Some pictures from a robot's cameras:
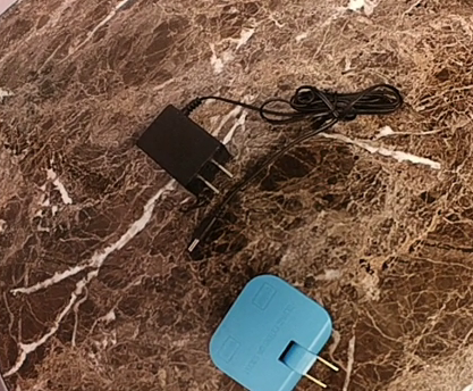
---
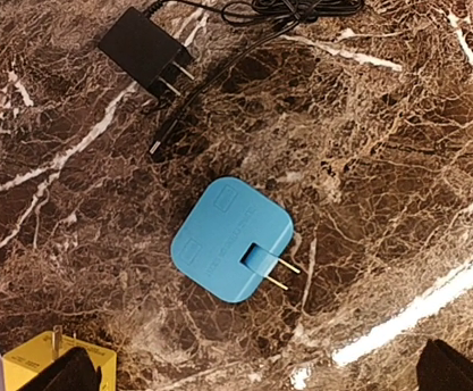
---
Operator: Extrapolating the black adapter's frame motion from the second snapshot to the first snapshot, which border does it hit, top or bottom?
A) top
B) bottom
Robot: B
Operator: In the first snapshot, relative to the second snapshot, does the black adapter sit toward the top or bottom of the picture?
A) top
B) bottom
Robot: B
